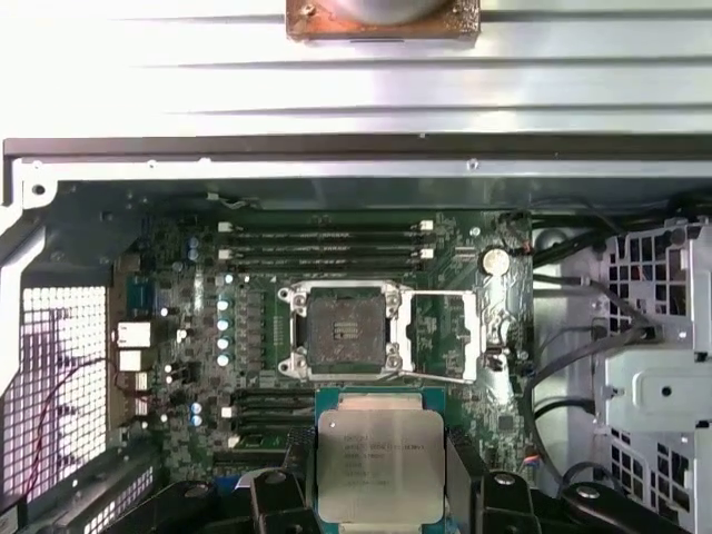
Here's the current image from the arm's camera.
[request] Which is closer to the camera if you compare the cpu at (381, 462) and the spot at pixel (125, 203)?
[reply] The cpu at (381, 462) is nearer the lens.
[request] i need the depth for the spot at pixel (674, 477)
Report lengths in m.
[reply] I'd say 0.275 metres.
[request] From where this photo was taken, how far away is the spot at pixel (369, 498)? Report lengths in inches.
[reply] About 5.9 inches from the camera.
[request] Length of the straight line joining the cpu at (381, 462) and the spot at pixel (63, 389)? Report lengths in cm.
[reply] Looks like 20.7 centimetres.
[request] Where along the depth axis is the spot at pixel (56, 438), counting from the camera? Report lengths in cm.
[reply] 24.7 centimetres, roughly.
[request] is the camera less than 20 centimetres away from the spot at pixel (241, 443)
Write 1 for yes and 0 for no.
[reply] 0
